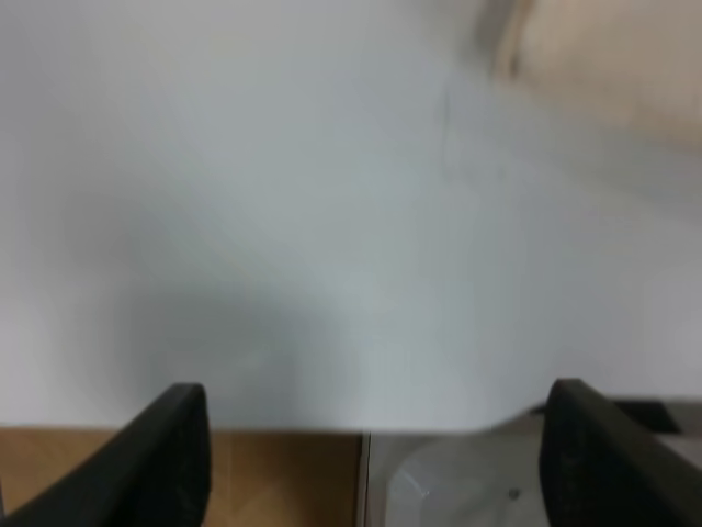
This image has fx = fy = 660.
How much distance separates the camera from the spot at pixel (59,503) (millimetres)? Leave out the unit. 83
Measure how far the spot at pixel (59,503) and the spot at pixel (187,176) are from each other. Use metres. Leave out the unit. 0.265
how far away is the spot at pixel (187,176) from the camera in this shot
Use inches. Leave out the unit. 13.1
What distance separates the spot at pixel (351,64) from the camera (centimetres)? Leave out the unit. 31.6
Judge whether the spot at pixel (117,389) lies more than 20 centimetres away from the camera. yep
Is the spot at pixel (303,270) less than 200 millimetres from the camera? nope
